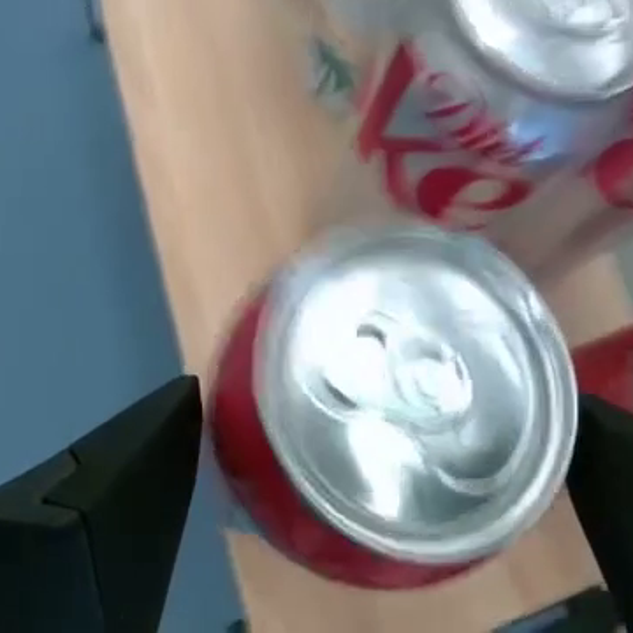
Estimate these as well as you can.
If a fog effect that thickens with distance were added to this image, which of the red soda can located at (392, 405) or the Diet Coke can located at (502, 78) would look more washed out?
the Diet Coke can
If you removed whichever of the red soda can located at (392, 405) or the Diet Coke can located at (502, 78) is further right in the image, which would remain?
the red soda can
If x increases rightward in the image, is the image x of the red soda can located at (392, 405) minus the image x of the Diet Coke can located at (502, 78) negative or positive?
negative
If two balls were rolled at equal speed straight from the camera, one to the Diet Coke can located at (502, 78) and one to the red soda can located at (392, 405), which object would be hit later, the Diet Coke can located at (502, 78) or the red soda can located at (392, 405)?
the Diet Coke can
